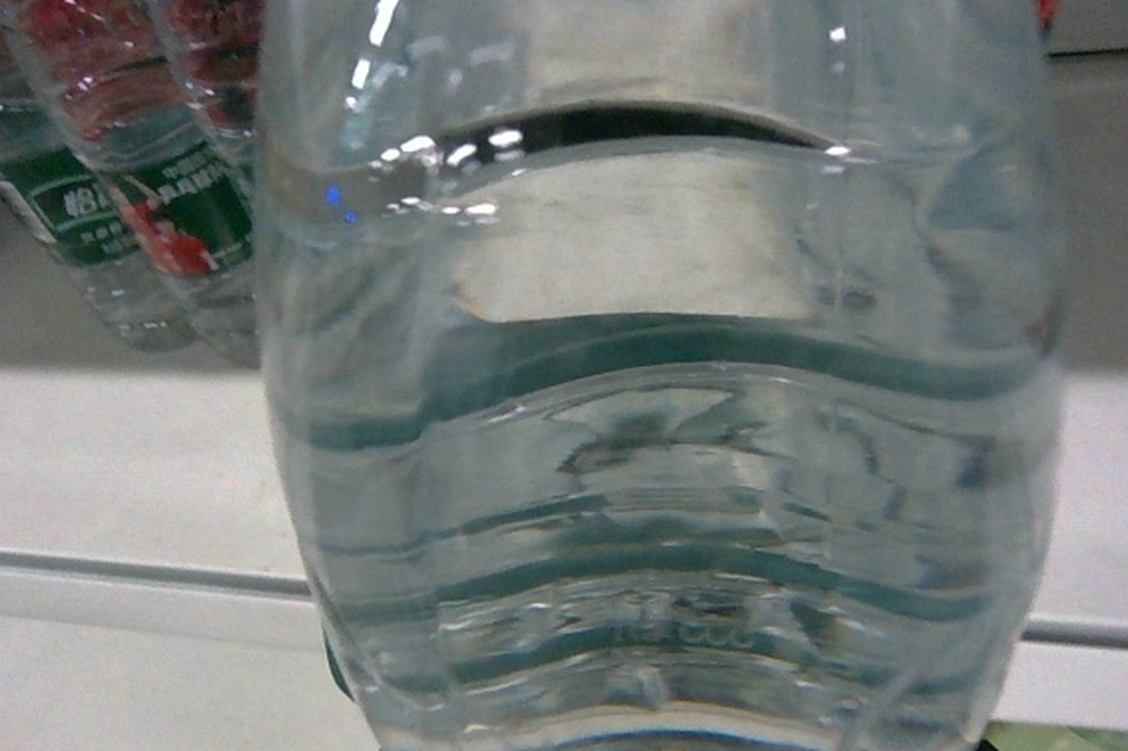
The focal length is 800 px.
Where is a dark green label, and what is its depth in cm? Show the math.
Position in the image: (184, 208)
Edge pixels: (166, 163), (206, 273)
Size in pixels = √((206 − 166)² + (273 − 163)²) = 117 px
Real size ≈ 5.0 cm
Depth = focal length × real size / size in pixels = 800 × 5.0 / 117 = 34.2 cm
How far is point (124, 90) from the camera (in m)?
0.290
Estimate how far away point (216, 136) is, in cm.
30.5
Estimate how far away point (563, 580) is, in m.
0.092
